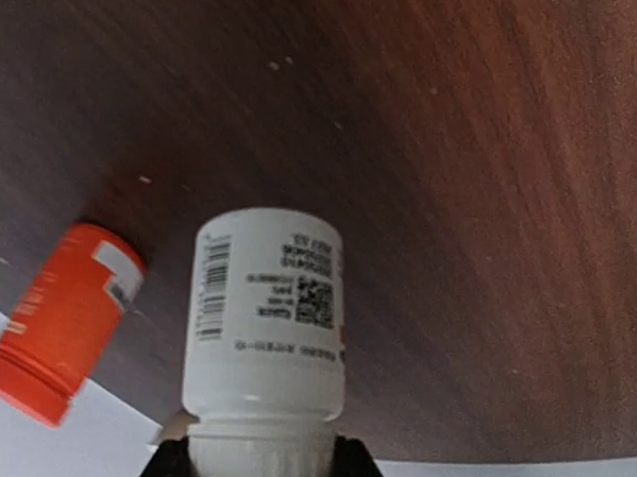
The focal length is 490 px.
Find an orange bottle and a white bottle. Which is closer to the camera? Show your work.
Orange bottle: pixel (60, 328), depth ≈ 22.4 cm
White bottle: pixel (265, 341), depth ≈ 8.5 cm
Comparison: 8.5 < 22.4
Closer to the camera: white bottle
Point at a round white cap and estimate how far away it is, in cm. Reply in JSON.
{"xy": [249, 466], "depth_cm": 7.8}
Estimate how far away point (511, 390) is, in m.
0.25
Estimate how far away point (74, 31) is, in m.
0.17
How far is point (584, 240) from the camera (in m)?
0.15
